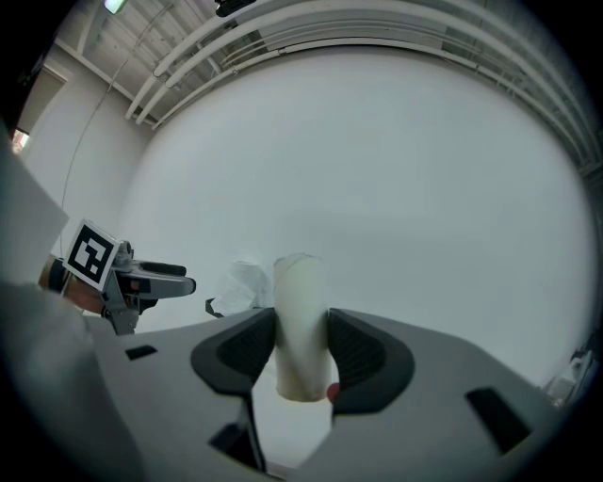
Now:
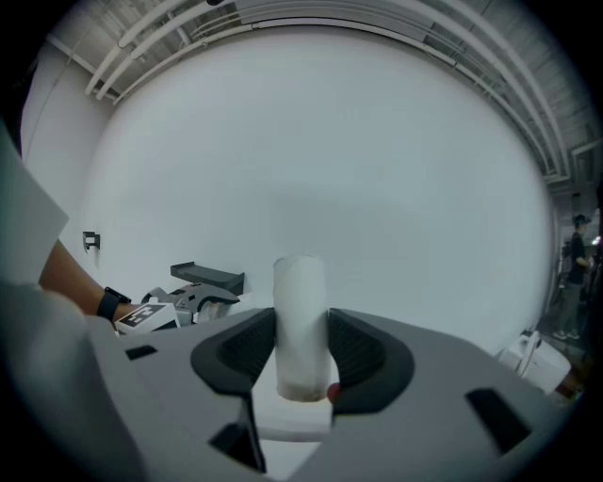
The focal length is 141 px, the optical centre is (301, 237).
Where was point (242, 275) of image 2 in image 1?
hidden
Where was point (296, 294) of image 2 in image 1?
moved
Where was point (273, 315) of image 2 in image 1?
on the gripper
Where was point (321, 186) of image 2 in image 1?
[385, 213]
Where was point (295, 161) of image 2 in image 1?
[352, 184]
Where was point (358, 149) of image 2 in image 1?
[419, 169]
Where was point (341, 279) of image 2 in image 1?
[409, 323]
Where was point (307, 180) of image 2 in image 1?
[368, 206]
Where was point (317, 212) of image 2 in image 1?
[383, 244]
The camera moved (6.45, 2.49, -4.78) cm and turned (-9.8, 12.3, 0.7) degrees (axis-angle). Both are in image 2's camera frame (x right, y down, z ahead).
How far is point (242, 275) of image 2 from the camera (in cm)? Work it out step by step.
Same point in image 1: hidden, so can't triangulate
Estimated depth ≈ 33.9 cm
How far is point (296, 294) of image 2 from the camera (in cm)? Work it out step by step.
Same point in image 1: it moved, so can't triangulate
Estimated depth ≈ 10.4 cm
